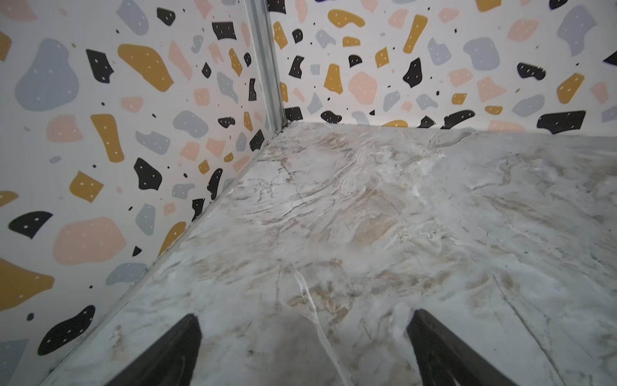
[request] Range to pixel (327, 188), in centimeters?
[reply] About 31.0 cm.
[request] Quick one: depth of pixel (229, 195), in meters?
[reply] Its depth is about 0.326 m.
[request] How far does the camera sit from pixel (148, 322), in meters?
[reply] 0.200 m, roughly.
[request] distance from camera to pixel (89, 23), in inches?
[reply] Its depth is about 8.6 in.
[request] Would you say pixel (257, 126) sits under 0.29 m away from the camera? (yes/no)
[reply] no
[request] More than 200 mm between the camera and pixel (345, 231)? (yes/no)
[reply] yes
